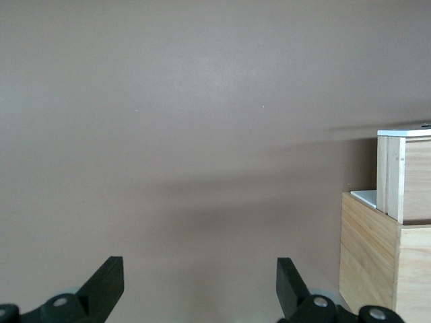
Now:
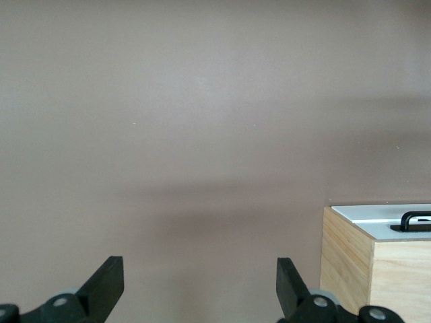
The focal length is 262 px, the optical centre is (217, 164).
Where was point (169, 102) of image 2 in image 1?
[171, 86]
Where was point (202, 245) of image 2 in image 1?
[212, 236]
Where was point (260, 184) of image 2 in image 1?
[271, 169]
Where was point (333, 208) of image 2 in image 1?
[352, 193]
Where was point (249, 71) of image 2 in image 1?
[255, 48]
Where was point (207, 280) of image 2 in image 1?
[219, 272]
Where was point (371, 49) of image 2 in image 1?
[393, 13]
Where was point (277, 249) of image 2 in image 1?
[292, 239]
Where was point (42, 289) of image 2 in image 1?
[54, 282]
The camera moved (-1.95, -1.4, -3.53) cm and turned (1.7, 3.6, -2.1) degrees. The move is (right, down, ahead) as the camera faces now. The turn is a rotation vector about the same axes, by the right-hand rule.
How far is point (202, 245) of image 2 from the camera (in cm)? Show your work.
Match in image 1: (212, 236)
Lens distortion: small
Corrected for the turn = (212, 236) rotated by (-1.7, -3.6, 2.1) degrees = (193, 244)
Disparity in x = 193 - 202 = -9 px, too small to triangulate
Depth by eye: about 63.7 cm
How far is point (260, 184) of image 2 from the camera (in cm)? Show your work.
Match in image 1: (271, 169)
Lens distortion: small
Corrected for the turn = (271, 169) rotated by (-1.7, -3.6, 2.1) degrees = (254, 178)
Disparity in x = 254 - 260 = -6 px, too small to triangulate
Depth by eye: about 62.0 cm
